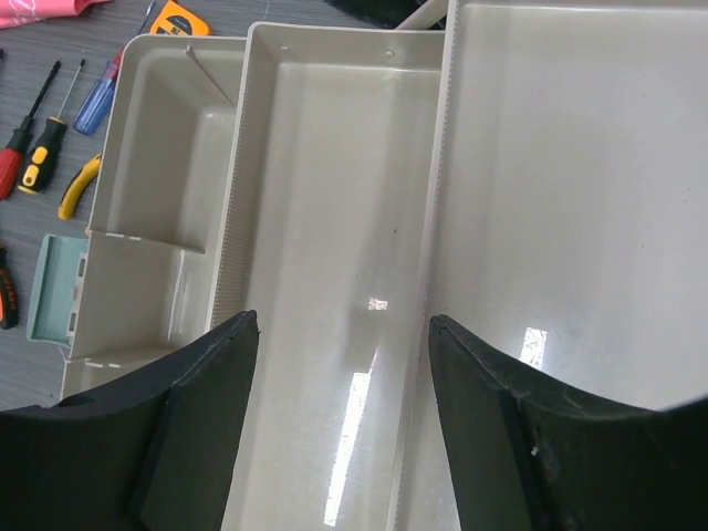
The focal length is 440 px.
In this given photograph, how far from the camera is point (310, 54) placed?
0.284 m

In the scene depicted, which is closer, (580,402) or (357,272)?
(580,402)

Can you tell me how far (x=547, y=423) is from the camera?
0.204ft

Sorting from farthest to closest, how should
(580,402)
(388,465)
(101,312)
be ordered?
(101,312) → (388,465) → (580,402)

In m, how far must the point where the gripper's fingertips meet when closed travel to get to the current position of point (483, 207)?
0.103

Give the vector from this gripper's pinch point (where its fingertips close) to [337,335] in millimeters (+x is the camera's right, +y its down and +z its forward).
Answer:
(-4, 24, 130)

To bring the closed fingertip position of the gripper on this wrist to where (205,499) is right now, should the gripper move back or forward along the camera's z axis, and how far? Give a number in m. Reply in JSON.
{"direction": "back", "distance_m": 0.050}

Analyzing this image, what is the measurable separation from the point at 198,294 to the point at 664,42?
40.0cm

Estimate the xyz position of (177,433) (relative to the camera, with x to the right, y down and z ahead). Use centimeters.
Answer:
(-3.3, 3.1, 8.3)

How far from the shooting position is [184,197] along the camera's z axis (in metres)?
0.437

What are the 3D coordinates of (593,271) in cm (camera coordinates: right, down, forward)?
(11.4, 0.1, 20.0)

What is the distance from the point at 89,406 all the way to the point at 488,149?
196 mm

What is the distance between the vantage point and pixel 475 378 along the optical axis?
0.096m

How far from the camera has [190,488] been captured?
90mm

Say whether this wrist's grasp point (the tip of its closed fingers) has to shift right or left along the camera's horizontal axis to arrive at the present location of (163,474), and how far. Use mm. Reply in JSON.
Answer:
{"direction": "left", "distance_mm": 31}

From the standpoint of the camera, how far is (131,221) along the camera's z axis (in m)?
0.370

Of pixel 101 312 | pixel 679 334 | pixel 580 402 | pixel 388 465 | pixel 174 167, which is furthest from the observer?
pixel 174 167

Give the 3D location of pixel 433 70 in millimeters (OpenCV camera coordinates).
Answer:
(55, -129, 278)

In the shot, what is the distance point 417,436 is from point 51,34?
580 millimetres

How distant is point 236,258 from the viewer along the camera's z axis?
0.902 ft

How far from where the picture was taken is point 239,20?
17.77 inches

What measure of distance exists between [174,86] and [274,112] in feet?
0.500

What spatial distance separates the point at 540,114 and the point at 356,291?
0.470ft

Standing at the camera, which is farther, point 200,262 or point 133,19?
point 133,19

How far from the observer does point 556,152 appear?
0.676 ft

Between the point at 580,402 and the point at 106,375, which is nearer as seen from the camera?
the point at 580,402

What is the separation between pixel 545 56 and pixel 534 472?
0.208m
